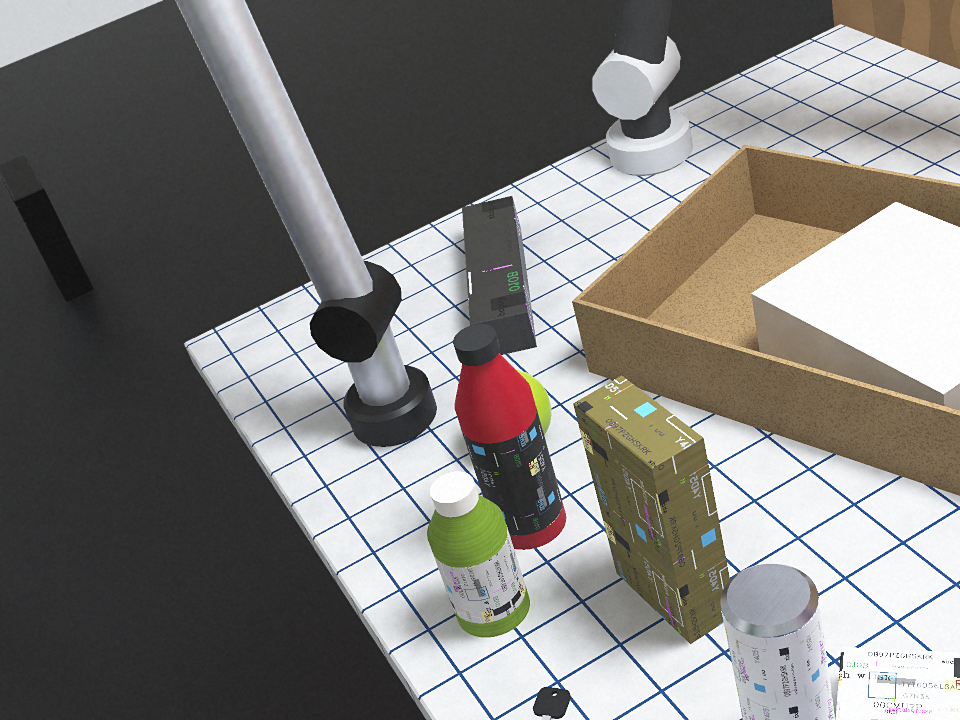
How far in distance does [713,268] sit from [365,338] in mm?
346

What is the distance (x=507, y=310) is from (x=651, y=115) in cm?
30.8

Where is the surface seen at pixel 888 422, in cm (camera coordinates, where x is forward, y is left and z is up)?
(94.8, -28.6, -4.4)

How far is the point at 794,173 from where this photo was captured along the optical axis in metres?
1.22

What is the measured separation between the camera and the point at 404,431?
1.13 meters

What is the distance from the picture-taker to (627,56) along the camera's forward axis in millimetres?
1323

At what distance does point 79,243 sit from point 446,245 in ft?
8.42

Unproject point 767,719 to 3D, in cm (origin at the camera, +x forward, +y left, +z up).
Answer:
(76.9, -16.3, -20.4)

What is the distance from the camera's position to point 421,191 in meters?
3.47

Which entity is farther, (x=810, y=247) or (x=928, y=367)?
(x=810, y=247)

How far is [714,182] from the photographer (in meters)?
1.21

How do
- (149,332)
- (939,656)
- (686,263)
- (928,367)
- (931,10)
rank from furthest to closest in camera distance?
1. (149,332)
2. (931,10)
3. (686,263)
4. (928,367)
5. (939,656)

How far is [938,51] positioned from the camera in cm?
142.4

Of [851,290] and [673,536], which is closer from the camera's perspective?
[673,536]

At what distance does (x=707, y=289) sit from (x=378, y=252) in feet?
1.20

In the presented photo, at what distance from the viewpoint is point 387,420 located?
1.12 metres

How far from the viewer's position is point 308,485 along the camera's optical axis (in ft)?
3.69
